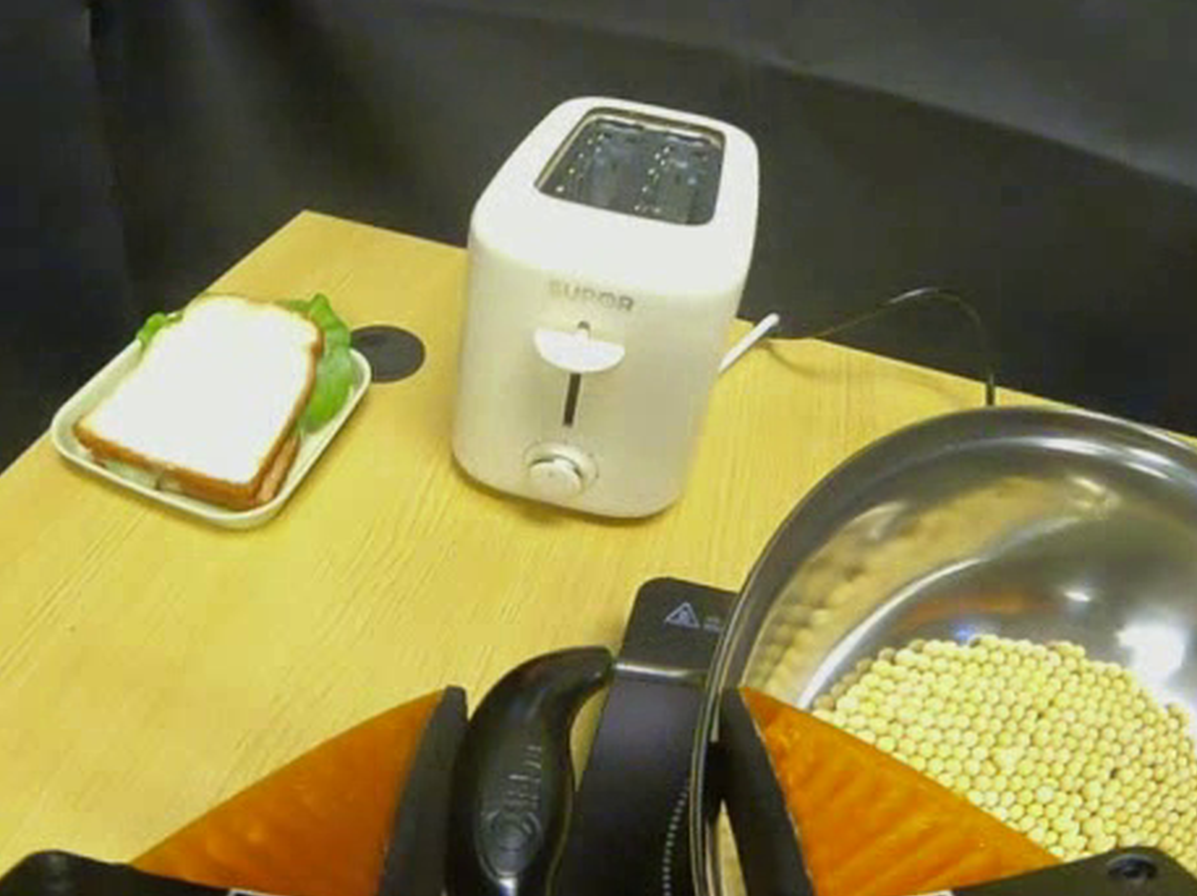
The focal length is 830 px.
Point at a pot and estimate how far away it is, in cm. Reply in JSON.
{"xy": [1122, 646], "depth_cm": 22.8}
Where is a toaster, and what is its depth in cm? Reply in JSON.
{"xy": [605, 306], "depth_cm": 33.3}
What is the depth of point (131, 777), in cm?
23.7
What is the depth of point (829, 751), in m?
0.116
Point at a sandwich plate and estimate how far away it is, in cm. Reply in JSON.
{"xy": [220, 411], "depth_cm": 36.3}
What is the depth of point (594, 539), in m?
0.393
